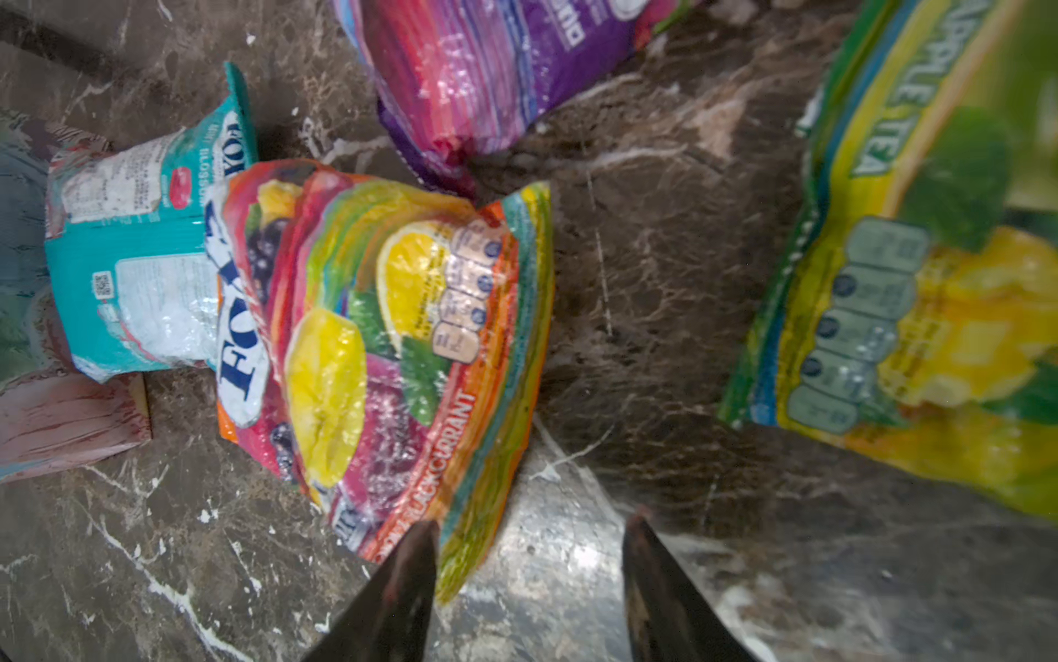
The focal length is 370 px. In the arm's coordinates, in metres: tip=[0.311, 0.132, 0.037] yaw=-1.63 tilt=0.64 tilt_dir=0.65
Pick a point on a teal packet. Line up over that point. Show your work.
Teal packet: pixel (134, 272)
Where the gripper would land: (568, 495)
Error right in the picture ≈ -0.201 m
Error up in the picture ≈ 0.076 m
Picture right, in the arm's axes = (cos(yaw), sin(yaw)) = (cos(-1.63), sin(-1.63)) = (-0.059, -0.998)
Picture up, in the arm's axes = (-sin(yaw), cos(yaw)) = (0.998, -0.059)
Move = error right × picture right + error up × picture up = -0.201 × (-0.059, -0.998) + 0.076 × (0.998, -0.059) = (0.088, 0.196) m
Target = tip + move = (0.311, 0.132) + (0.088, 0.196) = (0.399, 0.328) m
Length of the move = √(0.088² + 0.196²) = 0.215 m
Already lined up (within 0.02 m)? 0.215 ≥ 0.02, so no
